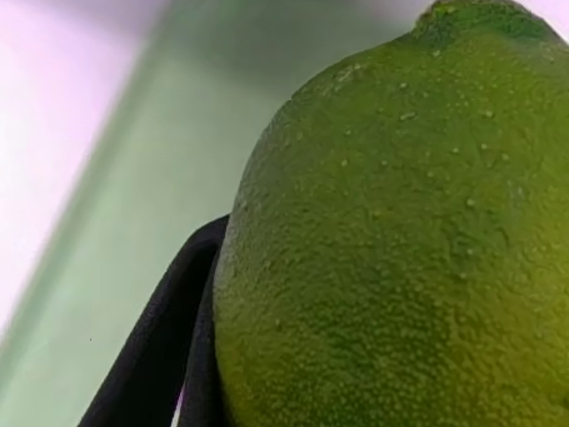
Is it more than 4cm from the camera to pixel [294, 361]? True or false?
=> true
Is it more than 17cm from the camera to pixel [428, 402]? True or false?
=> false
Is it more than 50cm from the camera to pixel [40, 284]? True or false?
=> false
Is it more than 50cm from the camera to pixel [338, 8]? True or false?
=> false
